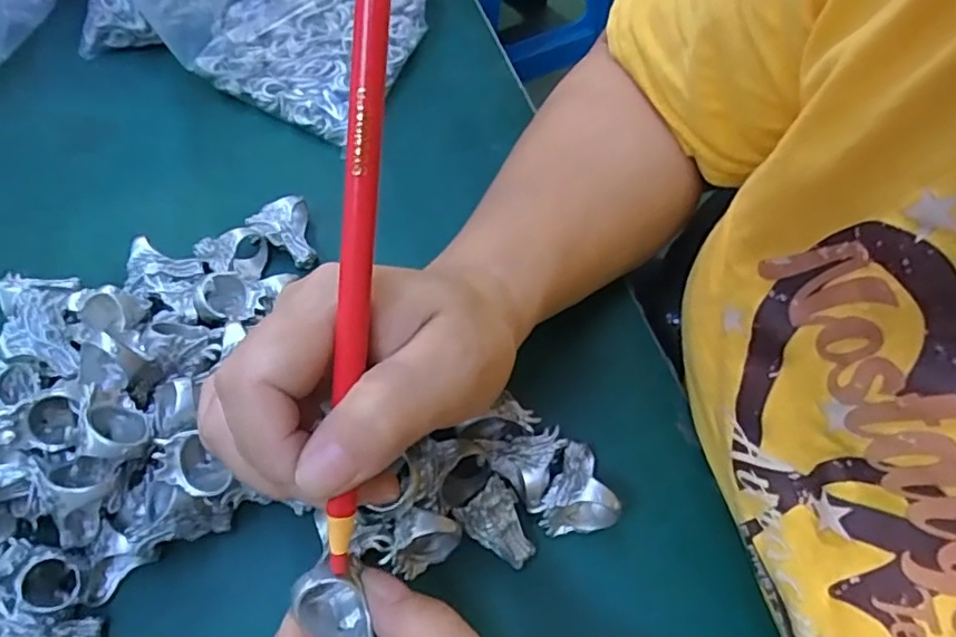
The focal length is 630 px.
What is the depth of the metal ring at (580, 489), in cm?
26.4
